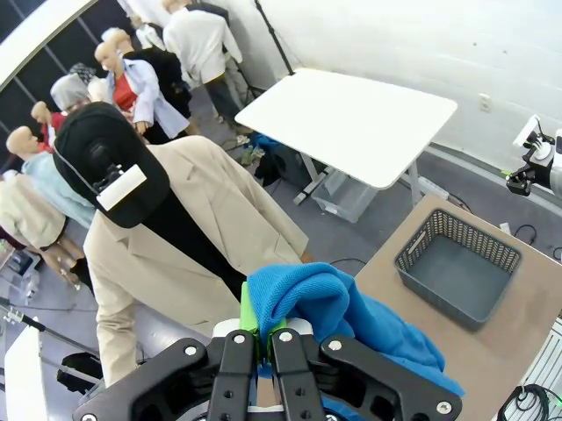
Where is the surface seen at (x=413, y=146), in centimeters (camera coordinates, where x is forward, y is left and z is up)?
(103.6, -48.7, 24.8)

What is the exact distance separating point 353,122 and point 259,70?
2166mm

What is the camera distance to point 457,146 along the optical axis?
6.345 feet

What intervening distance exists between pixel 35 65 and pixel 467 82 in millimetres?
5542

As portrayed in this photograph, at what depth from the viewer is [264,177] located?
8.451 feet

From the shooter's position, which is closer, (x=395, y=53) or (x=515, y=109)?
(x=515, y=109)

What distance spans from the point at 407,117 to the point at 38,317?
4499 millimetres

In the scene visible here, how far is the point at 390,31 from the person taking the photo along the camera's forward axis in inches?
61.02

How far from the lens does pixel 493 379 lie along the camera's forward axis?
1.928 ft

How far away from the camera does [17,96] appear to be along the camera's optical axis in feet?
12.06

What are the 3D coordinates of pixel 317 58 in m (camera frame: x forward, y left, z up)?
(2.263, -0.331, 1.231)

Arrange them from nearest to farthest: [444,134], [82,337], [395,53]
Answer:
[395,53] < [444,134] < [82,337]

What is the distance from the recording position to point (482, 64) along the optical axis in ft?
4.14

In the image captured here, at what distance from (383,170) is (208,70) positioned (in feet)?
6.59

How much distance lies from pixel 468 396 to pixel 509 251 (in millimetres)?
381

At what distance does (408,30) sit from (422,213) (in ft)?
3.81

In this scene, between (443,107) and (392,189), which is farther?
(392,189)

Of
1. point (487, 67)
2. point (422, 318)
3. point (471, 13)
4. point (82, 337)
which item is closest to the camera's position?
point (422, 318)

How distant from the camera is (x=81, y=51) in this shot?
12.895 ft

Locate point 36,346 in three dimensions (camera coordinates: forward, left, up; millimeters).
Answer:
(1487, 1504, -819)

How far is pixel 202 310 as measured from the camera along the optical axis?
29.02 inches

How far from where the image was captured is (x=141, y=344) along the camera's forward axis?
90.25 inches
